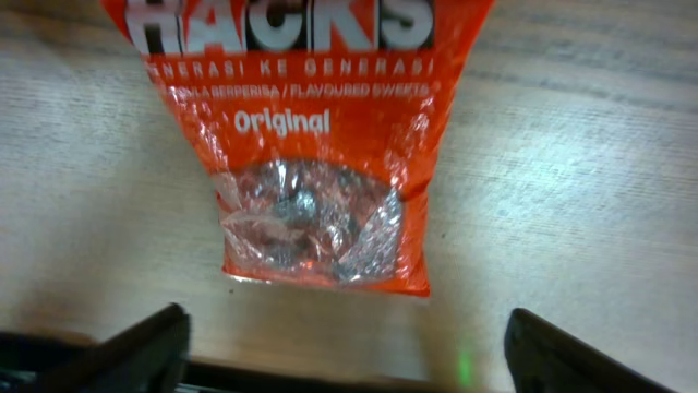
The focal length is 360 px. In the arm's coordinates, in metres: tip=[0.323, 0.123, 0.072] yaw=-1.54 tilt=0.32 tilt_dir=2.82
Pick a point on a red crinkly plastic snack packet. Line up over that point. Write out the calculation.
Red crinkly plastic snack packet: pixel (307, 83)
Where the gripper would land: (360, 204)
Error right in the image ≈ -0.018 m
Error up in the image ≈ 0.045 m
Image right, in the arm's axes = (cos(yaw), sin(yaw)) = (cos(-1.54), sin(-1.54)) = (0.031, -1.000)
Image up, in the arm's axes = (-sin(yaw), cos(yaw)) = (1.000, 0.031)
Move = error right × image right + error up × image up = -0.018 × (0.031, -1.000) + 0.045 × (1.000, 0.031) = (0.044, 0.019) m
Goal = tip + move = (0.323, 0.123) + (0.044, 0.019) = (0.367, 0.142) m
Length of the move = √(0.044² + 0.019²) = 0.048 m
Lined up before moving (within 0.02 m)? 0.048 ≥ 0.02, so no
